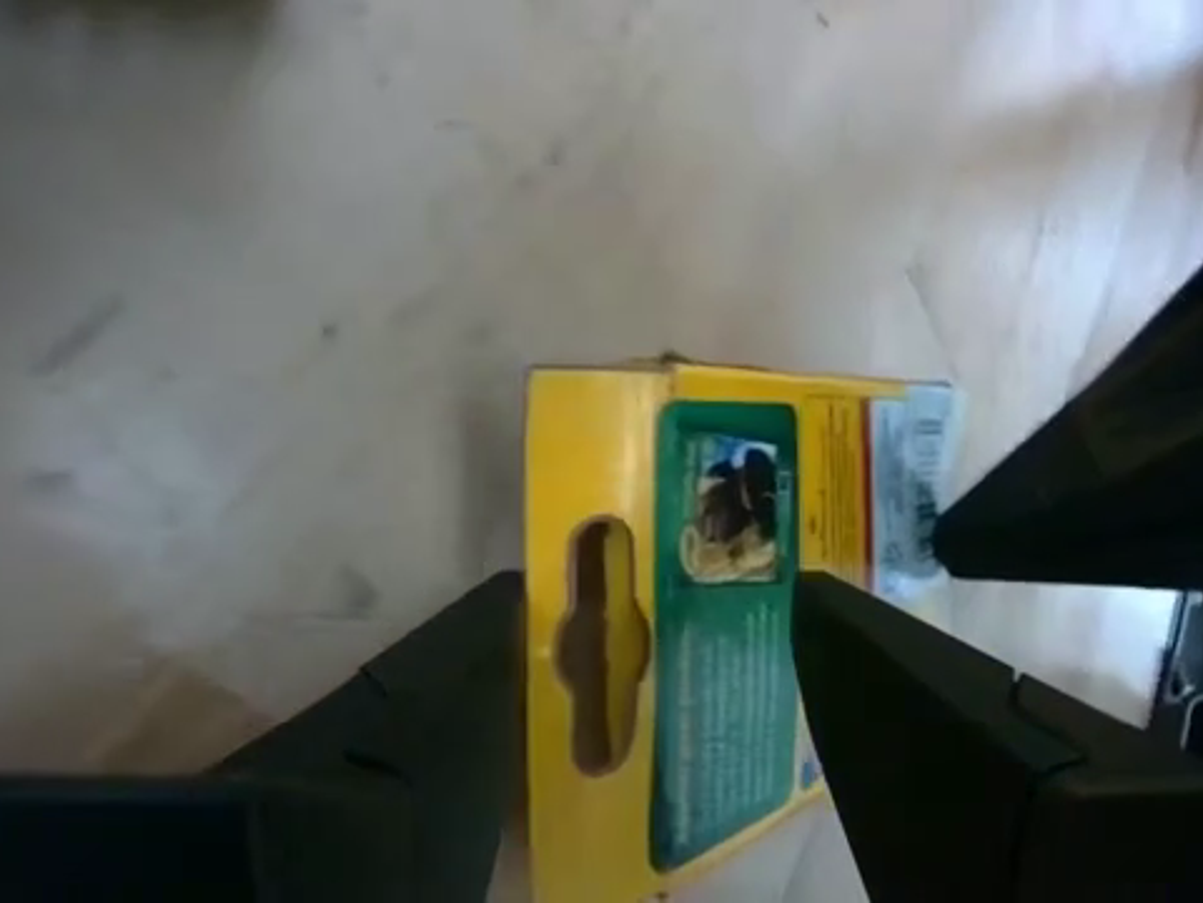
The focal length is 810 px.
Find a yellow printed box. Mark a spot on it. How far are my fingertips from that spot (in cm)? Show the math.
Where the fingertips would meet: pixel (666, 601), depth ≈ 11.0 cm
Yellow printed box: pixel (720, 477), depth ≈ 11.4 cm
Forward = object depth - fingertip depth = 11.4 - 11.0 = 0.4 cm
Right of the fingertips ≈ 0.8 cm
Down from the fingertips ≈ -1.6 cm
Total distance = sqrt(forward^2 + right^2 + down^2) = sqrt(0.4^2 + 0.8^2 + (-1.6)^2) = 1.8 cm
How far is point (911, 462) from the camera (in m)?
0.158
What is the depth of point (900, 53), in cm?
17.1
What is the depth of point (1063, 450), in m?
0.149
